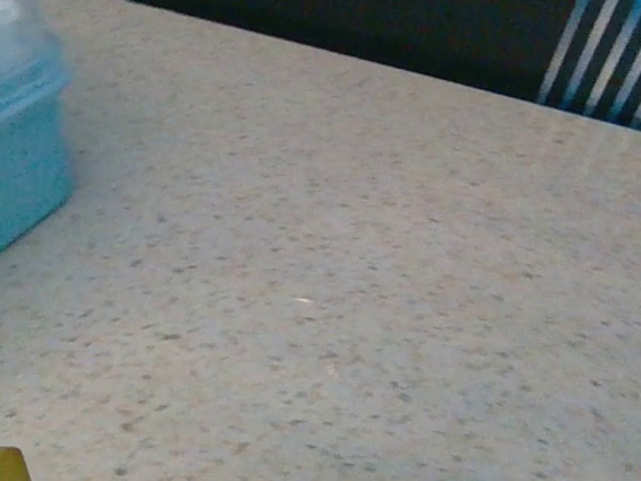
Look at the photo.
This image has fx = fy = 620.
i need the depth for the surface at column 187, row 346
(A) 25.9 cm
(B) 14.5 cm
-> (A) 25.9 cm
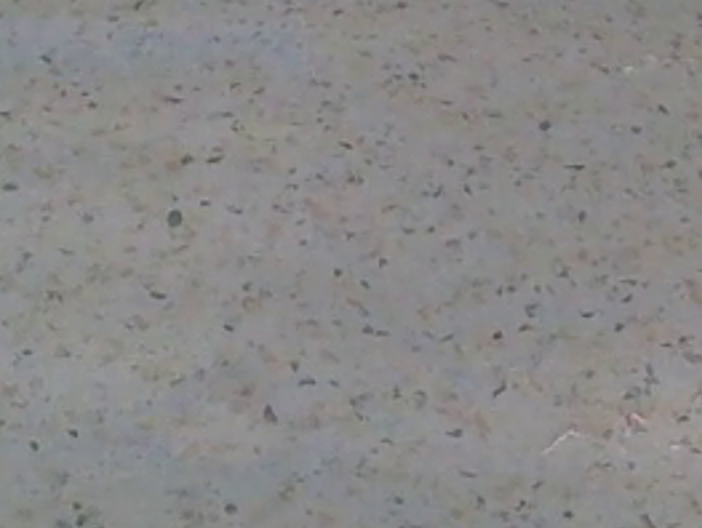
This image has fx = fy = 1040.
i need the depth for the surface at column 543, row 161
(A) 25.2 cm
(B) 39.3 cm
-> (A) 25.2 cm
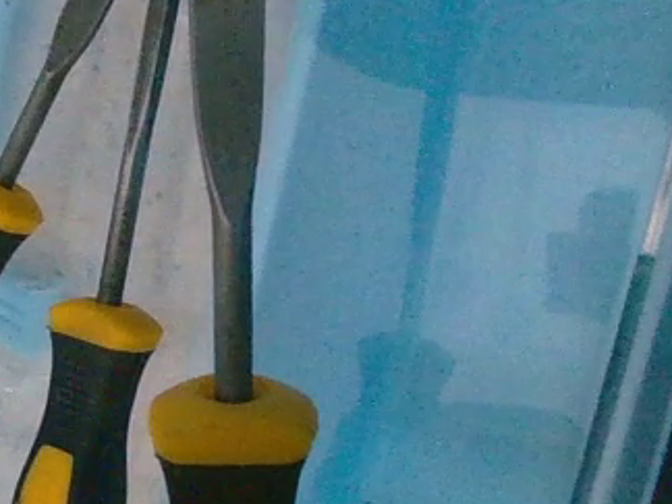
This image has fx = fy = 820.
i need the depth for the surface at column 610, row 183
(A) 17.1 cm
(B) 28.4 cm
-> (A) 17.1 cm
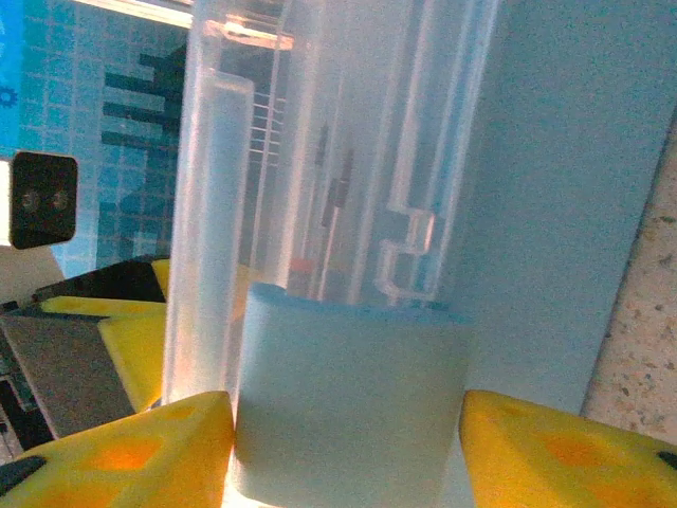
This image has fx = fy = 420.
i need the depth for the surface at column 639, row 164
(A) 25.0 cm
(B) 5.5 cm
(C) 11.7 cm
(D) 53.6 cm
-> (C) 11.7 cm
